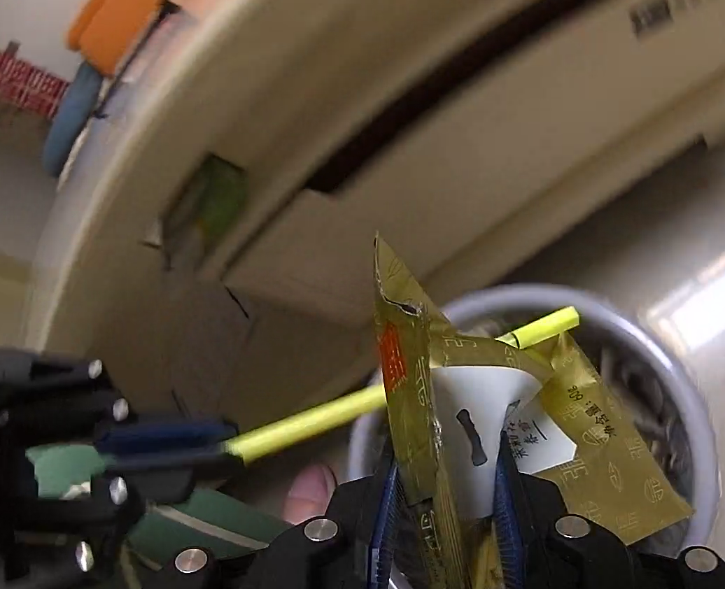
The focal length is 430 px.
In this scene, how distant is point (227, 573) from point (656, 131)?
0.491 meters

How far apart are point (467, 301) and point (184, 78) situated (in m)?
0.217

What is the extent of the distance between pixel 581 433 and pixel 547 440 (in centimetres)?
1.2

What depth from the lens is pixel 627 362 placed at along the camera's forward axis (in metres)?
0.218

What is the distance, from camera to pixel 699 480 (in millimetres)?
146

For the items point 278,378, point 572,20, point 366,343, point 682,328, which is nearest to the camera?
point 572,20

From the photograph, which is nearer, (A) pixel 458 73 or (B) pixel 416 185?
(A) pixel 458 73

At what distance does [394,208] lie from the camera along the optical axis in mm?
365

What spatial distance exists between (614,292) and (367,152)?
320 mm

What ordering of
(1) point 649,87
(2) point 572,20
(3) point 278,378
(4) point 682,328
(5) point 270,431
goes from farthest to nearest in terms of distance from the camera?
(3) point 278,378
(4) point 682,328
(1) point 649,87
(2) point 572,20
(5) point 270,431

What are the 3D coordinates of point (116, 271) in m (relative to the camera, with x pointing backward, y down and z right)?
(-0.273, -0.021, -0.178)

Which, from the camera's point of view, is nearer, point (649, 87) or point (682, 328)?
point (649, 87)

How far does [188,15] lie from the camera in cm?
28.0

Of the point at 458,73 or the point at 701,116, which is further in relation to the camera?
the point at 701,116

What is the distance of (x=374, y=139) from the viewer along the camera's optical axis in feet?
1.042

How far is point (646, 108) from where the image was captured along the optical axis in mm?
328

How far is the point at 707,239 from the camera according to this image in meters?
0.369

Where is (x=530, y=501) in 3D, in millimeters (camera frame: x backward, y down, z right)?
(-76, 43, 34)

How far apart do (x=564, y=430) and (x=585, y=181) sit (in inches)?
13.91

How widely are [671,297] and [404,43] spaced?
1.246 feet

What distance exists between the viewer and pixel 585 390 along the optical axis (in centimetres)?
13.1

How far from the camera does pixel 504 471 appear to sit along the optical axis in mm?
90

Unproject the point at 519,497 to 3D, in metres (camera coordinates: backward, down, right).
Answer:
(-0.078, 0.042, 0.032)
